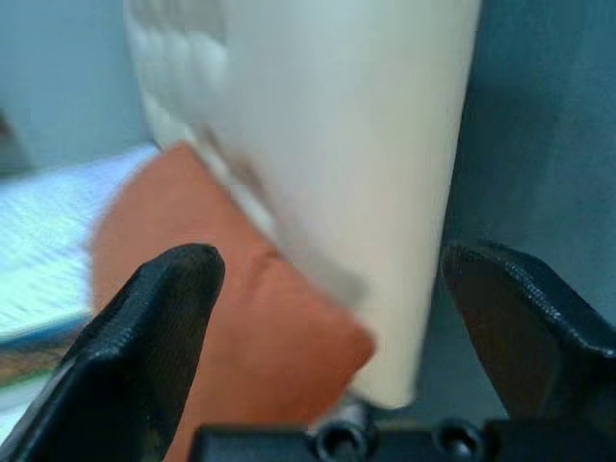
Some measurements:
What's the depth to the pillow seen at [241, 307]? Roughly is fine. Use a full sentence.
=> The camera depth at the pillow seen at [241, 307] is 277 millimetres.
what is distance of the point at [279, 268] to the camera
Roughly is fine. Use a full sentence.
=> The range from the camera to the point at [279, 268] is 305 millimetres.
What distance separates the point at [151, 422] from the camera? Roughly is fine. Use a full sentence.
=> The point at [151, 422] has a depth from the camera of 66 millimetres.
